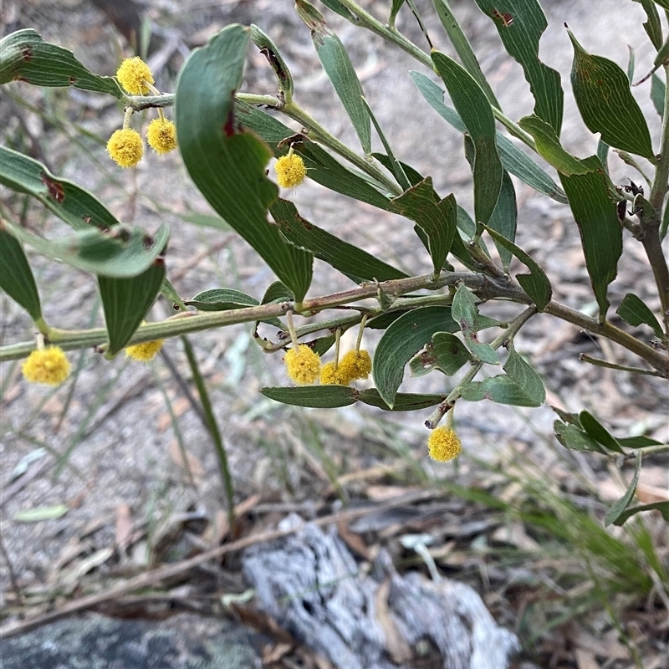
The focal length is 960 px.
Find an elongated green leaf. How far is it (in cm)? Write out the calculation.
Position in the image: (232, 155)
Edge pixels: (195, 49), (298, 300)
Size in pixels = sqrt((298 - 195)^2 + (300 - 49)^2) = 271 px
Real size ≈ 5.1 cm
Distance = focal length * real size / size in pixels = 960 * 5.1 / 271 = 18.1 cm
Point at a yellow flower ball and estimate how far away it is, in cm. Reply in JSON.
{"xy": [47, 366], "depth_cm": 18.6}
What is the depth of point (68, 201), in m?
0.193
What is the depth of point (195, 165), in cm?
17.9
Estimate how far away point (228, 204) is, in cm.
18.6
